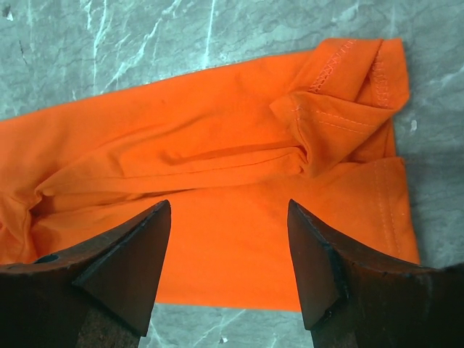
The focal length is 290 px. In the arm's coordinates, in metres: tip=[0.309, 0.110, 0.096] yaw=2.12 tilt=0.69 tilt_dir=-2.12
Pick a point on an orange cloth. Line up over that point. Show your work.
Orange cloth: at (229, 141)
Where the gripper would land: (261, 176)
Offset right in the picture ≈ -0.031 m
Offset up in the picture ≈ 0.022 m
Picture right, in the arm's axes = (cos(yaw), sin(yaw)) = (cos(2.12), sin(2.12)) = (-0.522, 0.853)
Picture up, in the arm's axes = (-sin(yaw), cos(yaw)) = (-0.853, -0.522)
Move = offset right × picture right + offset up × picture up = -0.031 × (-0.522, 0.853) + 0.022 × (-0.853, -0.522) = (-0.003, -0.038) m
New position = tip + move = (0.309, 0.110) + (-0.003, -0.038) = (0.306, 0.072) m
Length of the move = √((-0.003)² + (-0.038)²) = 0.038 m
Lined up before the move (within 0.02 m)? 0.038 ≥ 0.02, so no
